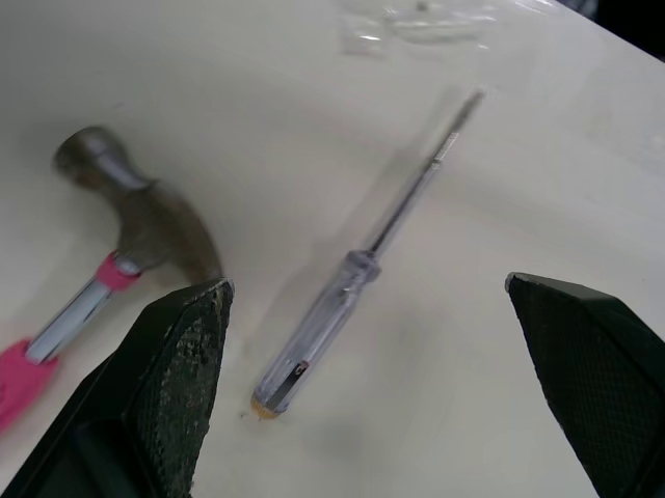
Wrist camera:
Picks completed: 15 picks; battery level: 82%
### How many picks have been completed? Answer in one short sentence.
15 picks have been completed.

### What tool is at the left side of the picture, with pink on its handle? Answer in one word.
Hammer

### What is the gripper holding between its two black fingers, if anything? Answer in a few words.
Nothing, it is empty

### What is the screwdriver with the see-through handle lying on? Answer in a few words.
A white surface

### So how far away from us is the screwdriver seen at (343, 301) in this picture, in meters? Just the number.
0.13

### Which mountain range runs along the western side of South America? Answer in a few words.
The Andes

